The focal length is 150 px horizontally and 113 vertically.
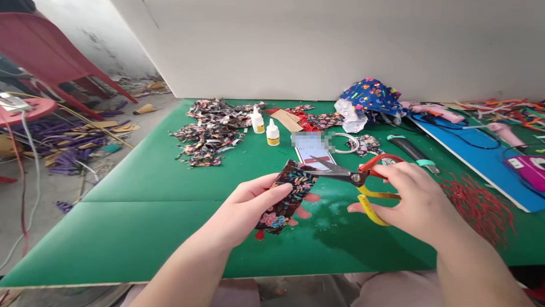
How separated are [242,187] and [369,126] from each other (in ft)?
1.437

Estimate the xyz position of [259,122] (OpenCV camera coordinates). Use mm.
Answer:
(-30, -103, 388)

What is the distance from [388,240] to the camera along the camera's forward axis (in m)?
0.230

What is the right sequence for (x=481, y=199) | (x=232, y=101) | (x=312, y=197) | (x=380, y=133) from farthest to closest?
(x=232, y=101) → (x=380, y=133) → (x=481, y=199) → (x=312, y=197)

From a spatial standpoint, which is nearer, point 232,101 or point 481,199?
point 481,199

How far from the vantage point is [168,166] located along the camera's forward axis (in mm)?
365

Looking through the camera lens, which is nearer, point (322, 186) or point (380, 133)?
point (322, 186)

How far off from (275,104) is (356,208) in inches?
18.84

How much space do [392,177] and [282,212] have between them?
5.12 inches

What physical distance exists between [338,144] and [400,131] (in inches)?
8.60

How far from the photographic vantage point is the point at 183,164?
36.5 cm

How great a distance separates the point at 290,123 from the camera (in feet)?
1.439

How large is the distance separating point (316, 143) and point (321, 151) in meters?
0.032

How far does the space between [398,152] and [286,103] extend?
39.4 centimetres

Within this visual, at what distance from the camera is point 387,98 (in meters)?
0.389

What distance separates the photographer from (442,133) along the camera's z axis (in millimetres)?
358

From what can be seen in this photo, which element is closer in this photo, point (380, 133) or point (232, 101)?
point (380, 133)

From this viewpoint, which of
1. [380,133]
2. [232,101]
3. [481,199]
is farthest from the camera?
[232,101]

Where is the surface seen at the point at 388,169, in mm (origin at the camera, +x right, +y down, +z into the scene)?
(129, 24, 156)

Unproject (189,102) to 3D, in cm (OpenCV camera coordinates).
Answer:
(-26.3, -21.9, 53.4)

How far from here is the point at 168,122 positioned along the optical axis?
1.555 feet

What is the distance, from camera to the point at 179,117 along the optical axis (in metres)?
0.484

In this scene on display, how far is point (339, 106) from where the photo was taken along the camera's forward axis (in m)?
0.459
